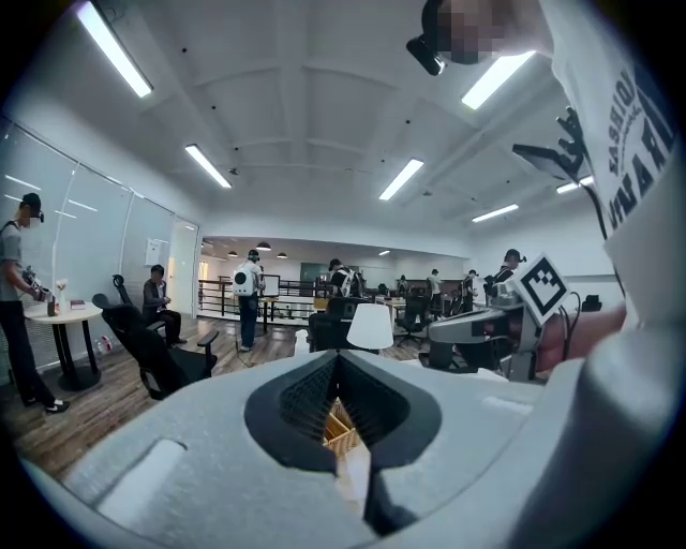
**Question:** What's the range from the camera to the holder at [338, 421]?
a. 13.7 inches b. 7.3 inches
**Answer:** a

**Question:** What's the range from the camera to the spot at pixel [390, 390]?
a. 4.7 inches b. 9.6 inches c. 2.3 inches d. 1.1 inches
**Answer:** c

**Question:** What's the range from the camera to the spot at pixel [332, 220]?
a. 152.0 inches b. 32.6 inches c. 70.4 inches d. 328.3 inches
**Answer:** a

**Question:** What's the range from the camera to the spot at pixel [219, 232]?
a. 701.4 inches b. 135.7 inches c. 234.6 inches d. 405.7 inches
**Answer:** b

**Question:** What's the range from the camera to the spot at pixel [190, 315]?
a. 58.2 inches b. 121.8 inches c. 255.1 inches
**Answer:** b

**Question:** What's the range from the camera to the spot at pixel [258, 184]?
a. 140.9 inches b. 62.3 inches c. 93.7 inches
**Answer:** a

